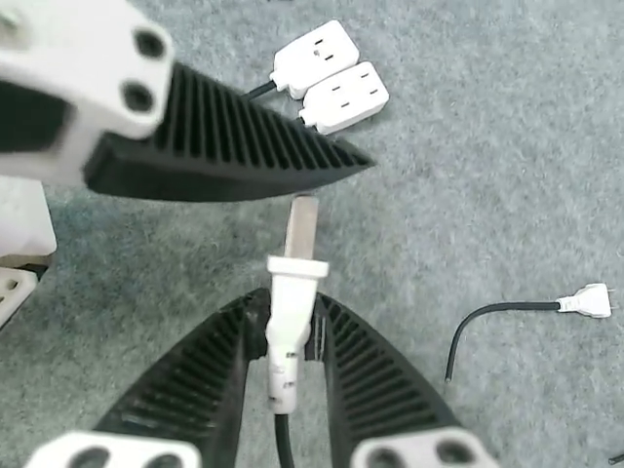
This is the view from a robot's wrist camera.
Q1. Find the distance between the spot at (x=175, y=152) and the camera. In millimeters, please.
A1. That's 77 millimeters.

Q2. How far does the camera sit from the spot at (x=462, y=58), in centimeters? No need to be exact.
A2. The spot at (x=462, y=58) sits about 33 centimeters away.

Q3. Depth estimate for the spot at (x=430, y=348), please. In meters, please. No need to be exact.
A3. Maybe 0.28 meters.

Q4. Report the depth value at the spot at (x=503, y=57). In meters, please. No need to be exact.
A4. Approximately 0.34 meters.

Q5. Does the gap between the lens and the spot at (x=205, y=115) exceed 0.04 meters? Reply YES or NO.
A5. YES

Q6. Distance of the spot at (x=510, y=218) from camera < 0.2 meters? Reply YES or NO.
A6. NO

